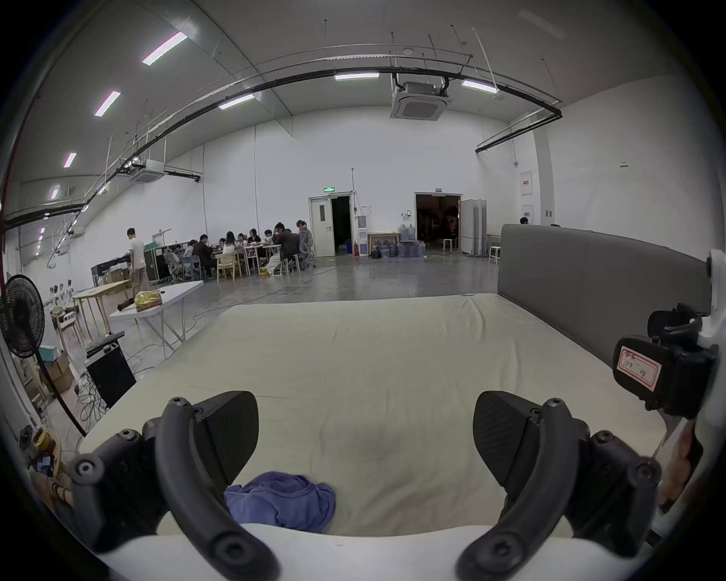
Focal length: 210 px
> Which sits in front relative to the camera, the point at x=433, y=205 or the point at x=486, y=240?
Comparing the point at x=433, y=205 and the point at x=486, y=240, the smaller distance from the camera belongs to the point at x=486, y=240.
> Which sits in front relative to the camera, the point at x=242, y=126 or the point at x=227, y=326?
Comparing the point at x=242, y=126 and the point at x=227, y=326, the smaller distance from the camera belongs to the point at x=227, y=326.
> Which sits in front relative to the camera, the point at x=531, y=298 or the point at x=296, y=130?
Comparing the point at x=531, y=298 and the point at x=296, y=130, the smaller distance from the camera belongs to the point at x=531, y=298.
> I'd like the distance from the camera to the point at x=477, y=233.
The distance between the lens and the point at x=477, y=233 is 5.97 meters.
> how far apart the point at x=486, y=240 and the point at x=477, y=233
As the crow flies, the point at x=486, y=240 to the point at x=477, y=233 is 0.44 meters.
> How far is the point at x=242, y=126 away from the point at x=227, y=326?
Taking depth into account, the point at x=242, y=126 and the point at x=227, y=326 are 8.45 meters apart.
